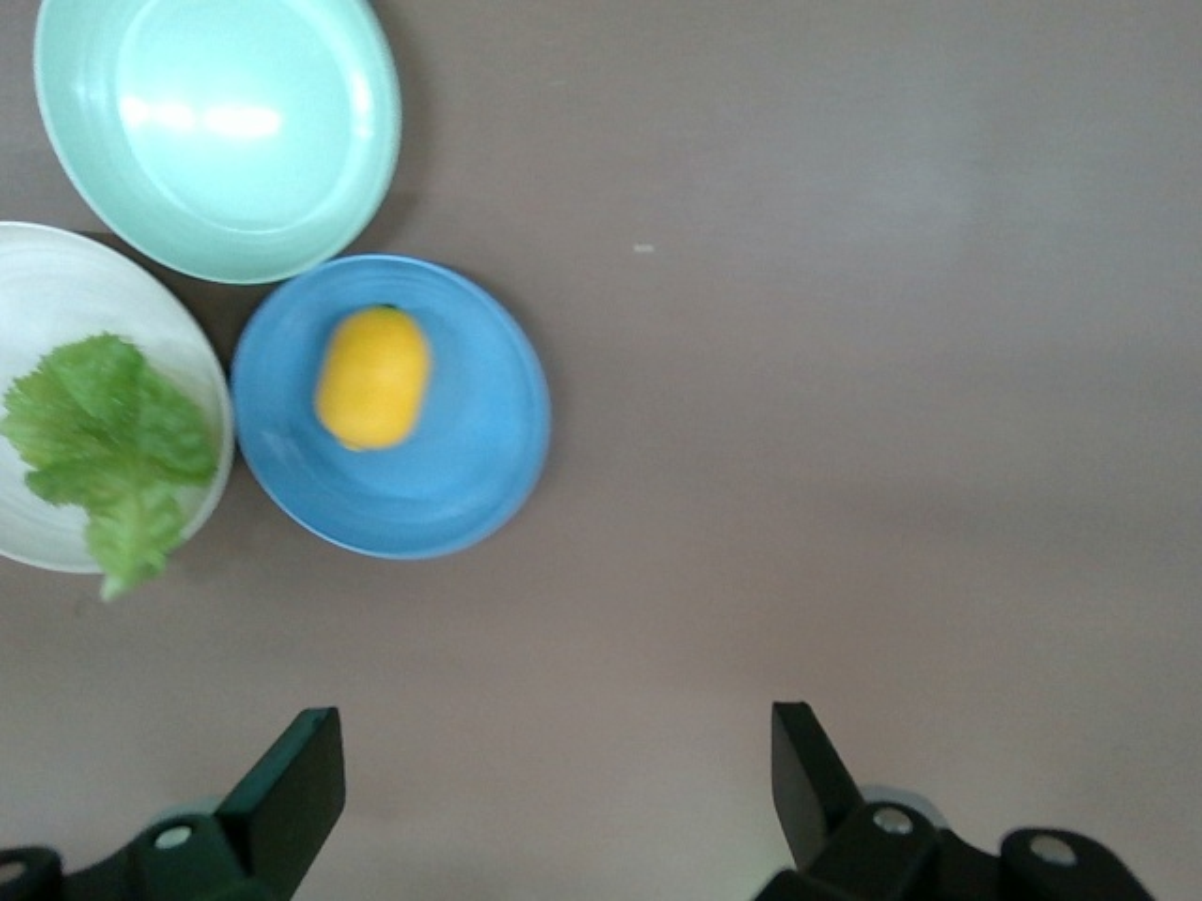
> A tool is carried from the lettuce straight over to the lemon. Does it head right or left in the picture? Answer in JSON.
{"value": "right"}
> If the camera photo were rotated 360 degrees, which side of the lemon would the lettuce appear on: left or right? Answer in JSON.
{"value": "left"}
